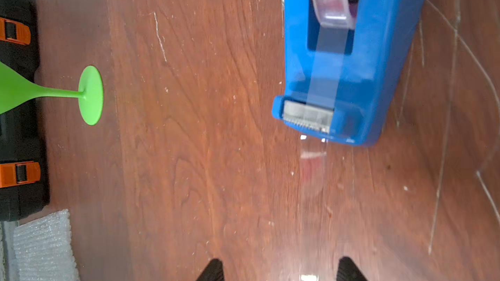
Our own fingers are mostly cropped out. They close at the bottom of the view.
Left/right offset of the neon green plastic stemmed goblet with respect to the end effector? 29.2cm left.
Depth to the neon green plastic stemmed goblet, please. 24.7cm.
In the picture from the camera on the wrist, what's the up/down difference between the neon green plastic stemmed goblet and the gripper's direction line? 2.5cm up.
